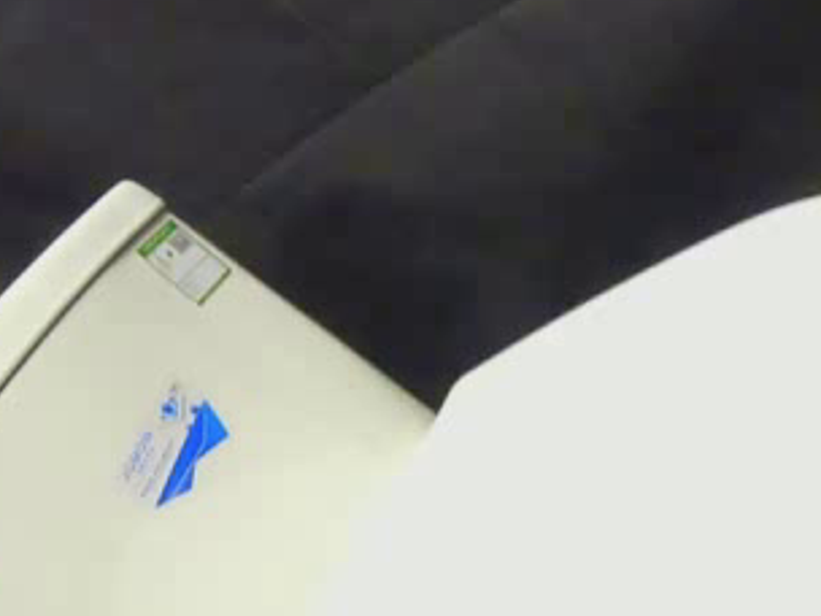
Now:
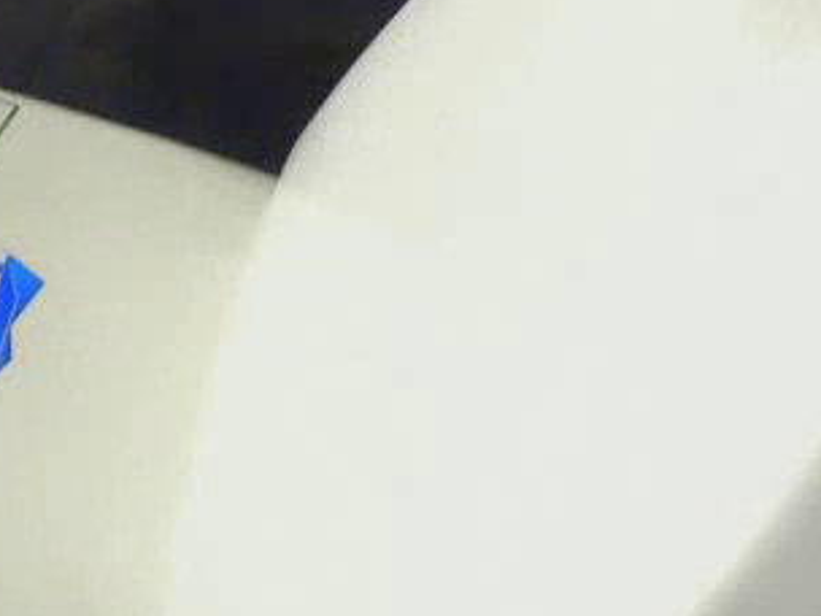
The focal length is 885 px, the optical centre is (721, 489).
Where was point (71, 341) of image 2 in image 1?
[241, 490]
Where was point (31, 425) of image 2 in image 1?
[194, 543]
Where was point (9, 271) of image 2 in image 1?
[202, 416]
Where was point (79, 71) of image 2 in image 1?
[244, 236]
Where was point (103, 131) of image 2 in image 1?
[299, 319]
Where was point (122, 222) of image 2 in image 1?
[303, 408]
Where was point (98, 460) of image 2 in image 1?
[243, 590]
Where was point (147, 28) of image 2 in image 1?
[315, 222]
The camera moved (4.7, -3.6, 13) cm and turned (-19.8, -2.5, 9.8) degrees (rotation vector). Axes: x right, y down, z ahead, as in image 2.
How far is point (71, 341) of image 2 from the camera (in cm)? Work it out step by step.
Match in image 1: (241, 490)
Lens distortion: too large to triangulate
Depth ≈ 36.3 cm
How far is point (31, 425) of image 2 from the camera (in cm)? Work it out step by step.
Match in image 1: (194, 543)
Lens distortion: too large to triangulate
Depth ≈ 34.3 cm
